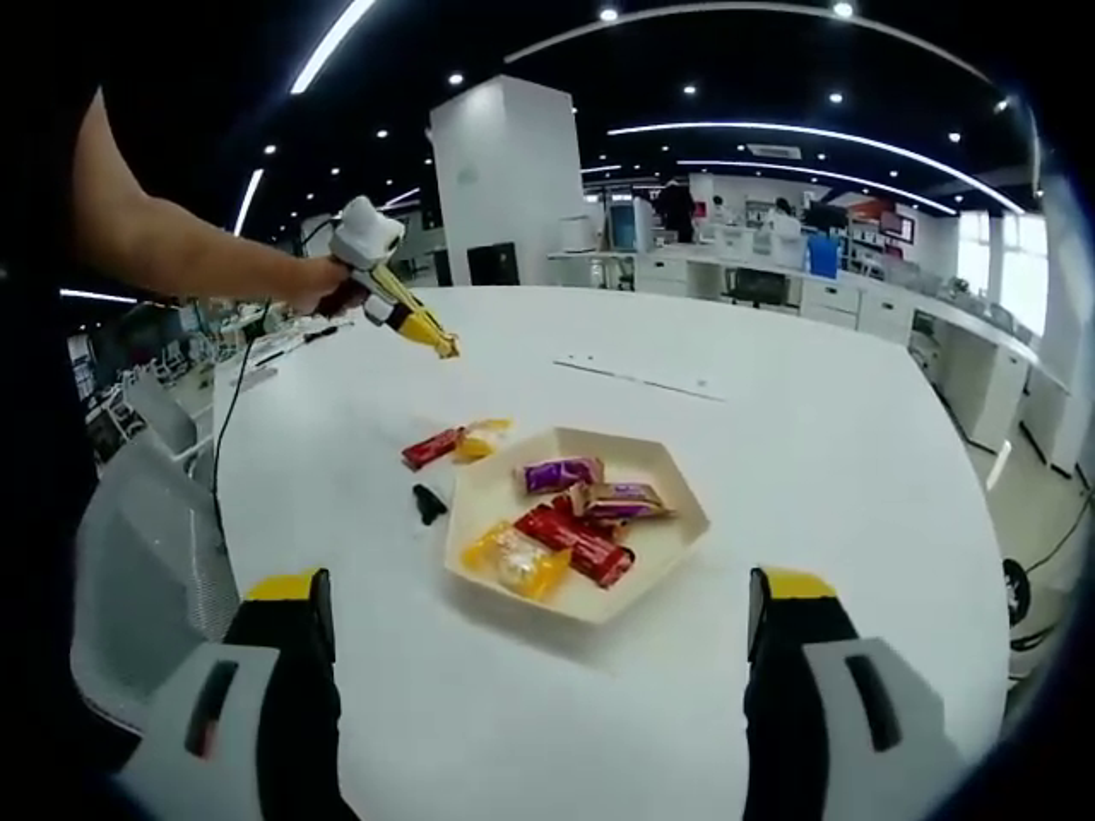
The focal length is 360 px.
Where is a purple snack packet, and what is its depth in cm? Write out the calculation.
Position in the image: (550, 478)
Edge pixels: (523, 481), (602, 468)
Size in pixels = √((602 - 523)² + (481 - 468)²) = 80 px
Actual size ≈ 7.4 cm
Depth = focal length × actual size / size in pixels = 360 × 7.4 / 80 = 33.3 cm
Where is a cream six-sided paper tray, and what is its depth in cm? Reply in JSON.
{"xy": [488, 496], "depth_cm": 32.7}
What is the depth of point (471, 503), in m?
0.311
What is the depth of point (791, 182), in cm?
420.2
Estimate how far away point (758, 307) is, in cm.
270.4
